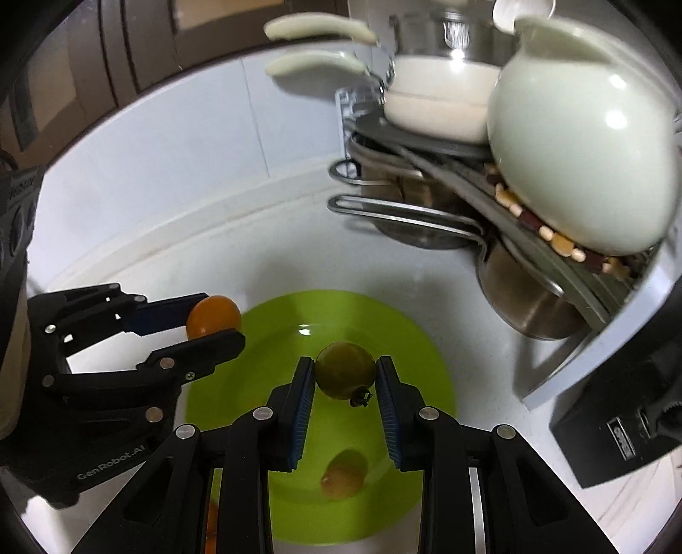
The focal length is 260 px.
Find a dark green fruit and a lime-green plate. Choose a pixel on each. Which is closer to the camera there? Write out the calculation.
Dark green fruit: pixel (344, 368), depth ≈ 11.0 cm
Lime-green plate: pixel (287, 327), depth ≈ 24.1 cm
Depths: 11.0 < 24.1
Answer: dark green fruit
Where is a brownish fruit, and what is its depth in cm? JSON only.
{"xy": [342, 481], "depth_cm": 13.8}
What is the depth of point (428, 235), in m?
0.28
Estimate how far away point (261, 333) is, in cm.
23.6
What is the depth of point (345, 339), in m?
0.23
